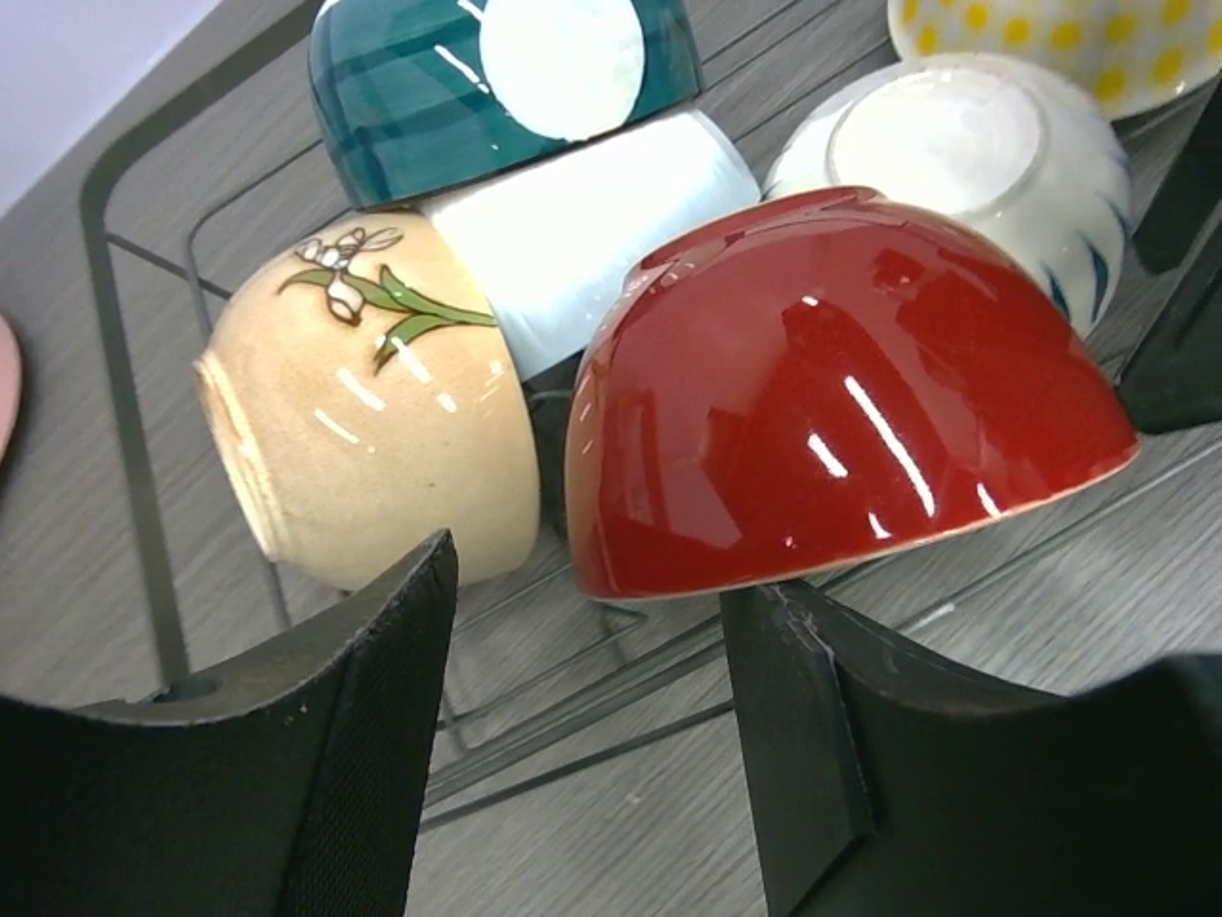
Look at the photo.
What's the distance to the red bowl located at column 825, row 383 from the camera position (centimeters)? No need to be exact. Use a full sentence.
The camera sees the red bowl located at column 825, row 383 at a depth of 12 cm.

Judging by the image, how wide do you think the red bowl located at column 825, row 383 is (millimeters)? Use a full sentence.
The red bowl located at column 825, row 383 measures 96 mm across.

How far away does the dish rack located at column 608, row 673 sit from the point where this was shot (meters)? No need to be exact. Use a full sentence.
In camera coordinates, the dish rack located at column 608, row 673 has a depth of 0.26 m.

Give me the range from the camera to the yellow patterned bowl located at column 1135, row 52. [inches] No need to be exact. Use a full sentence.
The distance between the lens and the yellow patterned bowl located at column 1135, row 52 is 9 in.

